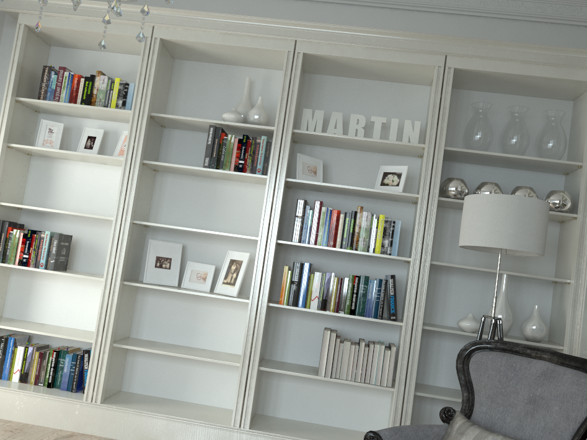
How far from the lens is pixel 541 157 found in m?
3.60

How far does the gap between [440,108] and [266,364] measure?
1997 millimetres

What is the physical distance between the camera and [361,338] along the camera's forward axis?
3.62m

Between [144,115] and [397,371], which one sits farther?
[144,115]

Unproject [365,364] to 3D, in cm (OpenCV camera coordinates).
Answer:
(45, 91, 345)

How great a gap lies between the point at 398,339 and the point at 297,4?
2.51 metres

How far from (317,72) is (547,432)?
270 centimetres

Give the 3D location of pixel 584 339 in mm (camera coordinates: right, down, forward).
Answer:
(1715, 703, 3215)

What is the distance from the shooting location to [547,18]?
3831mm

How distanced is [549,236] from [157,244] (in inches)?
105

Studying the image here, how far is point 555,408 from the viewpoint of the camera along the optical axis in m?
2.27

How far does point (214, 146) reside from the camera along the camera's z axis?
365cm

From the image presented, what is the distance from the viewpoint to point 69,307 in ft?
13.1

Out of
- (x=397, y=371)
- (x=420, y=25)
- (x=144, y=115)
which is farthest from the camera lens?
(x=420, y=25)

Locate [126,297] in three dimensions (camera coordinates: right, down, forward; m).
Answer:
(-1.15, 0.53, 3.76)

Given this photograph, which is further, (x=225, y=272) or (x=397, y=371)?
(x=225, y=272)

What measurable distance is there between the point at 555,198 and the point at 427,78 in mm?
1148

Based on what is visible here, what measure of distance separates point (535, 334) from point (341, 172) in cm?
164

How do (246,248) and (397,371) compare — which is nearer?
(397,371)

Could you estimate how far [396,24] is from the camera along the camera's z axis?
395 cm

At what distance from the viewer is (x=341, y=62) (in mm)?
3683

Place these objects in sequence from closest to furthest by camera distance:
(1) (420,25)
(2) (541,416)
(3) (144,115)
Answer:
1. (2) (541,416)
2. (3) (144,115)
3. (1) (420,25)

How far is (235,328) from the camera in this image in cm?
385
